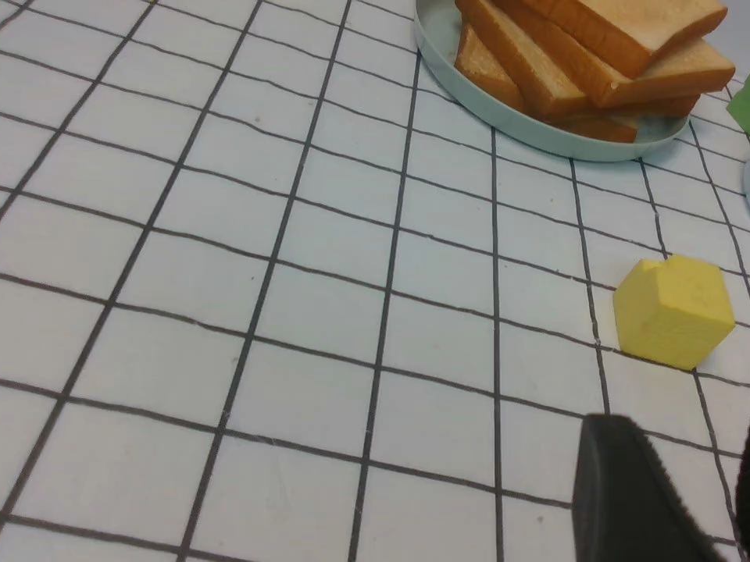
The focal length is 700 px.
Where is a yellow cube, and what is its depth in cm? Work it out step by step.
Pixel: (672, 312)
Edges: (614, 292), (734, 327)
Apparent size = √((734 - 614)² + (327 - 292)²) = 125 px
Actual size ≈ 5.3 cm
Distance = focal length · actual size / apparent size = 700 · 5.3 / 125 = 29.7 cm
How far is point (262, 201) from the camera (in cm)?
29.9
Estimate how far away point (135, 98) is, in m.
0.32
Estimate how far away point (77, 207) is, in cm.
26.5
